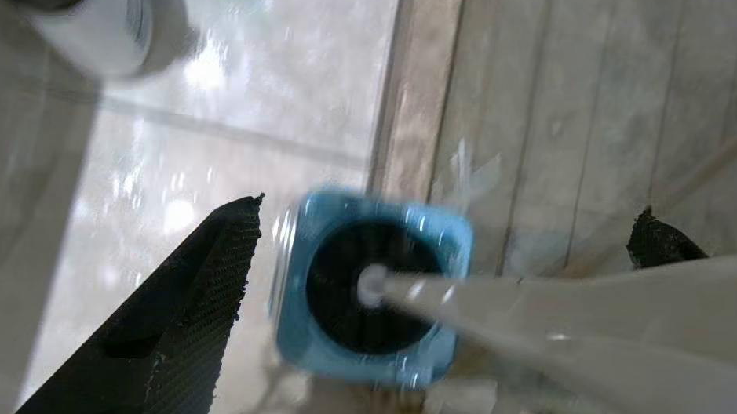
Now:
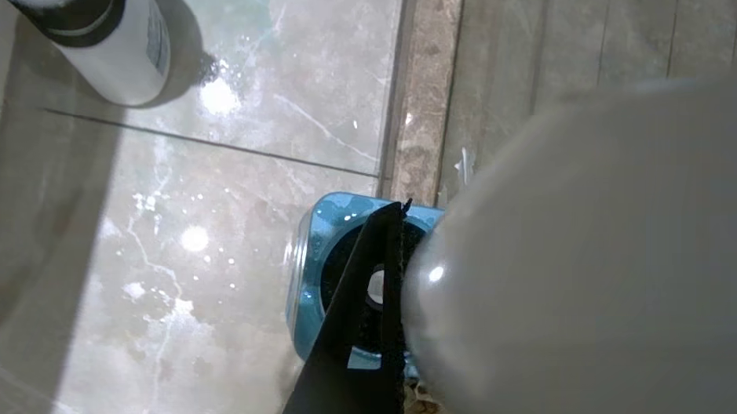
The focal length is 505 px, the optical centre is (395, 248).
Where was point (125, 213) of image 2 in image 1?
[101, 194]
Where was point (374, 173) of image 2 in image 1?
[366, 161]
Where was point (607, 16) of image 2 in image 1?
[613, 7]
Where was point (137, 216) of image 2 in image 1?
[113, 198]
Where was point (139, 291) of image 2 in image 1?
[113, 276]
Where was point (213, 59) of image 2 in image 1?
[198, 33]
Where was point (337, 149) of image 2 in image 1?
[327, 133]
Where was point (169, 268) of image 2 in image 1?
[146, 253]
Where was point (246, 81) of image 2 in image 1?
[234, 57]
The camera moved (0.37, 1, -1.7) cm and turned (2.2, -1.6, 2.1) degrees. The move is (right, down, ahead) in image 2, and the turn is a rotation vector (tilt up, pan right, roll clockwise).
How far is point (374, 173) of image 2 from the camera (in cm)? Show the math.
Same point in image 1: (366, 161)
Lens distortion: small
Corrected for the turn = (366, 161) rotated by (-2.2, 1.6, -2.1) degrees = (377, 182)
Shift in y = 182 - 173 = 9 px, too small to triangulate
Depth by eye ~ 47.4 cm
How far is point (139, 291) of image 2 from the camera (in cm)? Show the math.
Same point in image 1: (113, 276)
Lens distortion: small
Corrected for the turn = (113, 276) rotated by (-2.2, 1.6, -2.1) degrees = (132, 305)
Shift in y = 305 - 291 = 14 px
Pixels from centre = 305 - 248 = 57 px
Depth = (focal length * move down - pixels from centre * move ahead) / shift = (505 * 1 - 57 * (-1.7)) / 14 = (505 - (-96.9)) / 14 = 601.9 / 14 = 43.0 cm
